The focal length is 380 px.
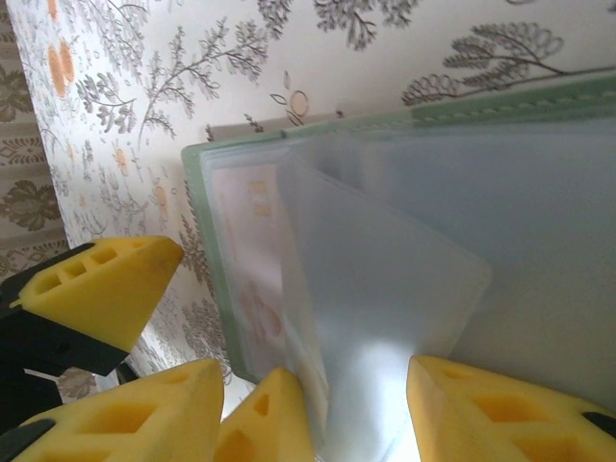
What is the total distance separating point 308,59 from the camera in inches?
4.10

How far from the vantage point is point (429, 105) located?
0.267ft

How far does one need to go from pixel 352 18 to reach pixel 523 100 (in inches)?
1.80

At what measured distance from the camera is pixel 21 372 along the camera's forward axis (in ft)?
0.491

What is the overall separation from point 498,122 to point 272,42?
7.3 cm

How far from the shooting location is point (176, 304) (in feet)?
0.761

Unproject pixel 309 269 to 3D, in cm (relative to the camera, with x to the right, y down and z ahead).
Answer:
(0.0, 1.1, 11.0)

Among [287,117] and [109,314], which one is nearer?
[287,117]

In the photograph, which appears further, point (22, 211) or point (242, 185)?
point (22, 211)

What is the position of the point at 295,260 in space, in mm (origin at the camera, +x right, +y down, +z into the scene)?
(-5, 9, 114)

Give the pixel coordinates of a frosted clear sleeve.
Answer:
(385, 288)

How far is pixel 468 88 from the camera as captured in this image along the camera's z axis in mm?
75

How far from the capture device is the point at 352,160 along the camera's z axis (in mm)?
93

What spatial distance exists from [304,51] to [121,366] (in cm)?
39.5

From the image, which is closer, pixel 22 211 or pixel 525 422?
pixel 525 422

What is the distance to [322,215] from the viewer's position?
0.102 m

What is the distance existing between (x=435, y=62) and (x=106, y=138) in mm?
240

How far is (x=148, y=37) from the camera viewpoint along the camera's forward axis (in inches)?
6.70
